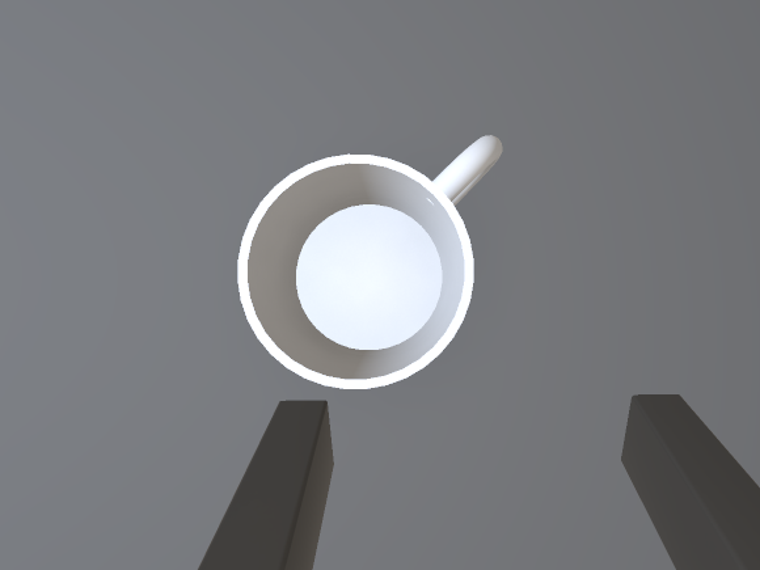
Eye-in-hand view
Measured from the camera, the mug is 23.6 centimeters away.
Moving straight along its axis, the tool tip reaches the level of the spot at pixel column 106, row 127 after 17.2 centimeters.
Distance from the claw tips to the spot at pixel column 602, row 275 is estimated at 17.4 centimeters.
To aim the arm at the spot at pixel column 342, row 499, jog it 4.6 centimeters to the left and 12.7 centimeters down.
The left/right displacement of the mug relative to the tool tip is 3.8 centimeters to the left.
